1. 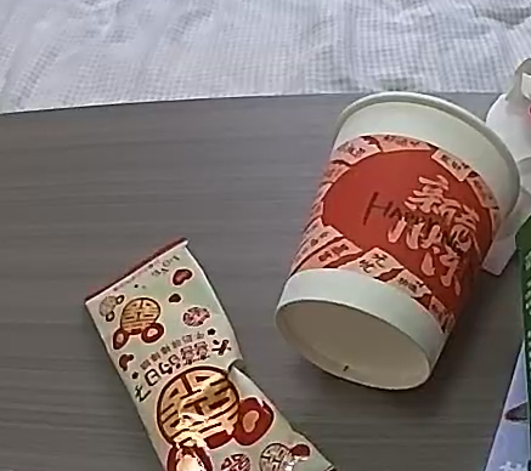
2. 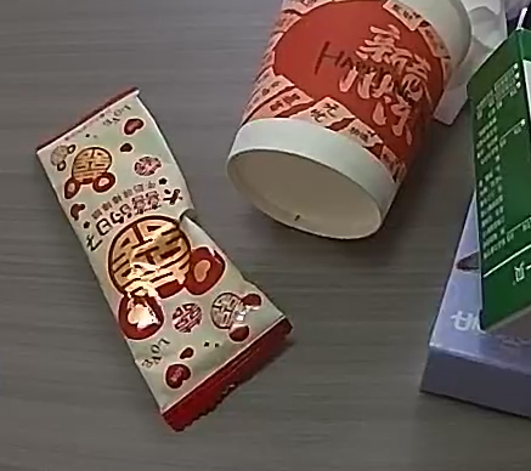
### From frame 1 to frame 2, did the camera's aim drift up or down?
Down.

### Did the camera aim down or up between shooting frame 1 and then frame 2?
Down.

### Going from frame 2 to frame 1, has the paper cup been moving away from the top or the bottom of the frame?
The top.

